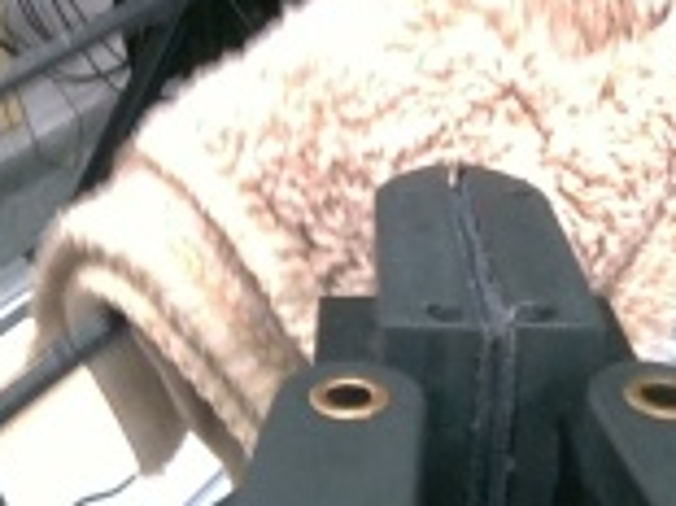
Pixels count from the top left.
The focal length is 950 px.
I want to know how far the point at column 10, row 268 is from the camera. Answer in centimeters. Just the number.
136.8
Camera-to-point at column 19, row 176 range? Answer in centimeters. Just the number.
154.8
Estimate, in the real 3D scene, the distance from the point at column 590, row 181 to the point at column 630, row 102. Answer in centimeters. Just the number.
1.5
Distance, the point at column 19, row 176 to the point at column 28, row 468? Answer in centimeters. Just the number.
121.8
How far are the point at column 503, row 394 and the point at column 167, row 495 from each other? Answer in centimeters. Just the number.
34.1
how far away is the point at column 503, row 394 from the camera in this shot
Answer in centimeters. Just the number.
8.0
I want to know how far the point at column 167, row 495 is from the camera. Answer in centimeters. Just the number.
39.9
Please tell me the depth of the point at column 590, row 181 as seen from the camera. Answer in centimeters. Just the number.
14.5
